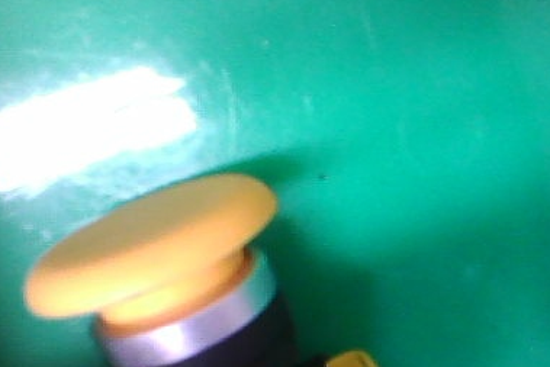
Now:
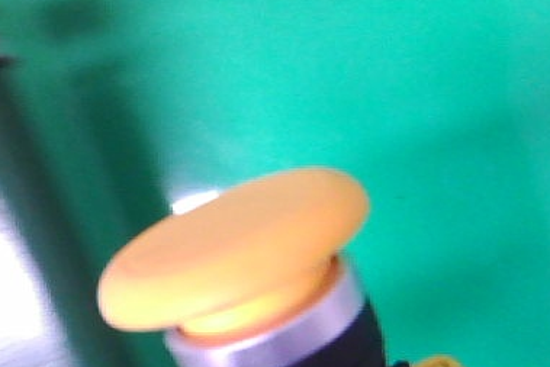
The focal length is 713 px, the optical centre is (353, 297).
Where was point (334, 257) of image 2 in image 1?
moved
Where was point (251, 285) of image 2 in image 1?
moved
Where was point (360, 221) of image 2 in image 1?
moved
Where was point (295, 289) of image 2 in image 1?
moved
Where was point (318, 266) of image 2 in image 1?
moved
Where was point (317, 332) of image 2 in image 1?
moved
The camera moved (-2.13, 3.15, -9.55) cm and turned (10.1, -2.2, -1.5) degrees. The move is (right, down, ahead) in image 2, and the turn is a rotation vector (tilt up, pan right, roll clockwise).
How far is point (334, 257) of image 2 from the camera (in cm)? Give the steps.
Same point in image 1: it moved, so can't triangulate
Estimated depth ≈ 10.2 cm
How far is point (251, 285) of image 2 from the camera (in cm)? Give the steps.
Same point in image 1: it moved, so can't triangulate
Estimated depth ≈ 8.8 cm
